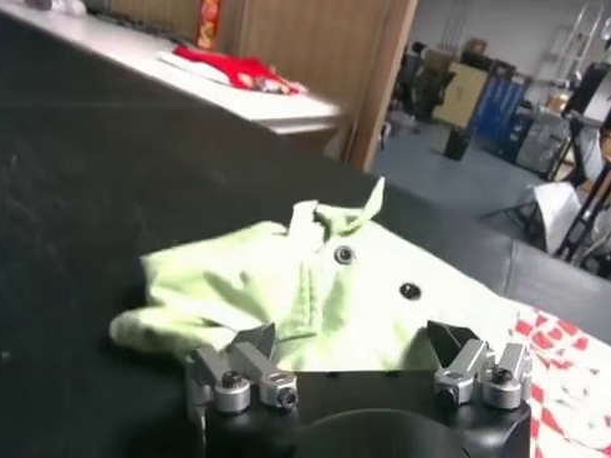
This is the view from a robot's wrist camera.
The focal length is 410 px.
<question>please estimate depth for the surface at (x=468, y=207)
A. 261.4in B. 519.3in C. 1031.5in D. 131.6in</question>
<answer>D</answer>
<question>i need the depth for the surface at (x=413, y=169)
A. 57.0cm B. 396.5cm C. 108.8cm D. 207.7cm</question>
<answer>B</answer>
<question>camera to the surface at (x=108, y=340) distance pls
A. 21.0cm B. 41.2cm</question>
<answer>A</answer>
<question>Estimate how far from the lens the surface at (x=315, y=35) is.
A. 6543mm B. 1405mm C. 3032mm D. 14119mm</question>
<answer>B</answer>
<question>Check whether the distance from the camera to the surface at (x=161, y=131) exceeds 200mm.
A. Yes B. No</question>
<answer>A</answer>
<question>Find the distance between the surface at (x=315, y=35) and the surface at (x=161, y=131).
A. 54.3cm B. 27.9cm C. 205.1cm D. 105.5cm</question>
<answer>D</answer>
